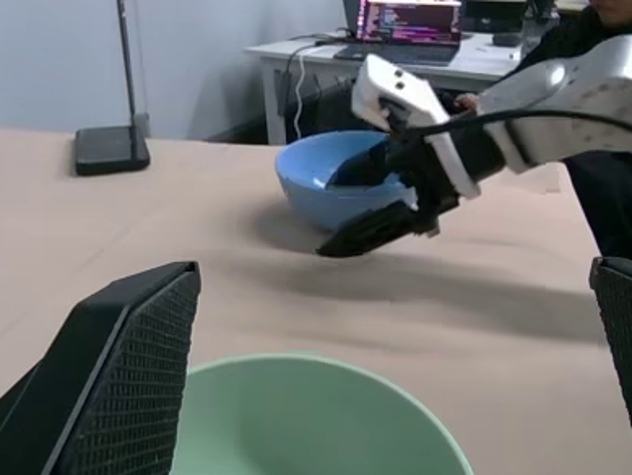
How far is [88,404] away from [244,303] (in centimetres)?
37.1

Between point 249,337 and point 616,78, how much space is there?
25.7cm

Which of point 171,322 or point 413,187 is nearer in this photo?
point 171,322

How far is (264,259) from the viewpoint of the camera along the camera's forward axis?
492mm

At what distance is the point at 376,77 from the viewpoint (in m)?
0.405

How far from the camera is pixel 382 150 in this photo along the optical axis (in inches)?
18.53

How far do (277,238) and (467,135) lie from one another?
0.190 metres

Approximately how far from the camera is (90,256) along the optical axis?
504 mm

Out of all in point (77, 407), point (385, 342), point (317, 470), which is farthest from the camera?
point (385, 342)

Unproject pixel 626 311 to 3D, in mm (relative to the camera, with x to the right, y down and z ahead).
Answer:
(45, 11, 92)

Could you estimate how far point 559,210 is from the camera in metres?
0.574

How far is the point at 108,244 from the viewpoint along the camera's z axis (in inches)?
20.54

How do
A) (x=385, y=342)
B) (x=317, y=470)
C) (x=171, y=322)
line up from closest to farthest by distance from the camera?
(x=171, y=322)
(x=317, y=470)
(x=385, y=342)

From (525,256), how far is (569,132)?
14.0cm

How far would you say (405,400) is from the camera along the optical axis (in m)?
0.251

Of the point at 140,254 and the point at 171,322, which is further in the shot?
the point at 140,254

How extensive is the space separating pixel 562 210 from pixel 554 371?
0.826ft

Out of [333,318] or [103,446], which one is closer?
[103,446]

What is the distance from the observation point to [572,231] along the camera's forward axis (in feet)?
1.735

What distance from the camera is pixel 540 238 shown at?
0.518 metres

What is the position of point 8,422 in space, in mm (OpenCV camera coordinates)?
(-29, 18, 62)

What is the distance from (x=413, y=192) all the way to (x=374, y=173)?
0.108 ft

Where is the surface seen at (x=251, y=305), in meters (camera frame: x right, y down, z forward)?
(-0.043, 0.045, 0.430)
